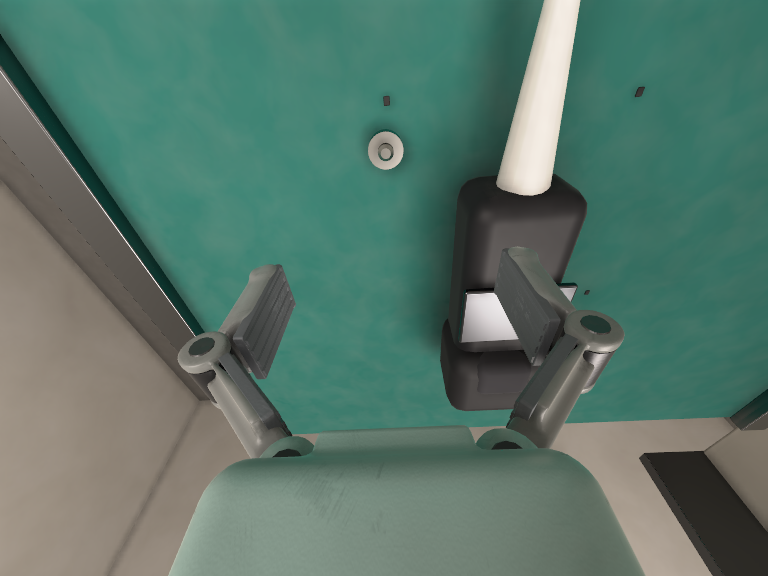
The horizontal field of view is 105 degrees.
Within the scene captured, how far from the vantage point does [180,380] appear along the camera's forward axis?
1859 mm

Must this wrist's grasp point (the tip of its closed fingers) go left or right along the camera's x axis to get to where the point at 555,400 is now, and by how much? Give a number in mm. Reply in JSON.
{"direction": "right", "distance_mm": 41}

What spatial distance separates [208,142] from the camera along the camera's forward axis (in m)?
0.303

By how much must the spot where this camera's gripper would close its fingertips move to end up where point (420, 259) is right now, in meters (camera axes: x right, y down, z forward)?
(0.046, -0.033, 0.258)

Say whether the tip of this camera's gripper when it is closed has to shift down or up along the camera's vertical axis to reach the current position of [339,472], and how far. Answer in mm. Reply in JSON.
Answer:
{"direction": "down", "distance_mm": 37}

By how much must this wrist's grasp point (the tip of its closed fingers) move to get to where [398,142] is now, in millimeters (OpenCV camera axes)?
(11, -140, 156)

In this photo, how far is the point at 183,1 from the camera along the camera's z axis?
23.7 centimetres

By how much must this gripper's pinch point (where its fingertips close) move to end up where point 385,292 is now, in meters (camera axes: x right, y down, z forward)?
(-0.001, 0.012, 0.294)

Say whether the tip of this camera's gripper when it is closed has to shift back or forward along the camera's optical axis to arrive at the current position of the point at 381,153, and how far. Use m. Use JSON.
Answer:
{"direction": "forward", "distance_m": 0.154}

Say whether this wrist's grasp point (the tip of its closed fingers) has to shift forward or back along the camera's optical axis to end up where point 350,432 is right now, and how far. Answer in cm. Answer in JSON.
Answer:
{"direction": "back", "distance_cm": 7.5}

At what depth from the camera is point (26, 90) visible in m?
0.265

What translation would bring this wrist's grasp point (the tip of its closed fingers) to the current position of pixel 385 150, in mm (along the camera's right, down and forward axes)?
(-2, -131, 152)

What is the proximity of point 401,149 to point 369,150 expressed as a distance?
0.107 feet

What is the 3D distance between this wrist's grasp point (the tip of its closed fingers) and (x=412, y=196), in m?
0.229

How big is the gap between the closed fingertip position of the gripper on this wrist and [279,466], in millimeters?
94

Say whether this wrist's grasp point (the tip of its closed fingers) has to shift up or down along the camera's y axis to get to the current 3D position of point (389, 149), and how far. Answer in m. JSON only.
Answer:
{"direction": "up", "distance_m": 0.131}

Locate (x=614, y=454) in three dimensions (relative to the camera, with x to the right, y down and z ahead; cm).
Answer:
(122.4, 88.4, 155.2)

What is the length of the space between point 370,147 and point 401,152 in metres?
0.032

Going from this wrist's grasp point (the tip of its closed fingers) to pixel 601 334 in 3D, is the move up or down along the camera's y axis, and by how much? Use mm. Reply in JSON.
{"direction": "down", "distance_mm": 19}

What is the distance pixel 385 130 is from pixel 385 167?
0.034m
